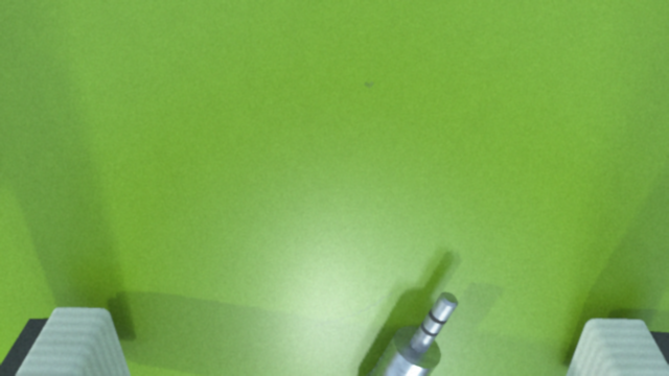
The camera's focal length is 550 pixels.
The plug @ <417, 347> farther than pixel <490, 109> by? (Unit: meters)

Roughly 0.020 m.

how far away is pixel <128, 125> from the camera in this shot
(Unit: meters)

Roughly 0.088 m.

How far away does pixel <623, 284> sit from the point where this was shot? (Unit: meters)

Roughly 0.100 m.

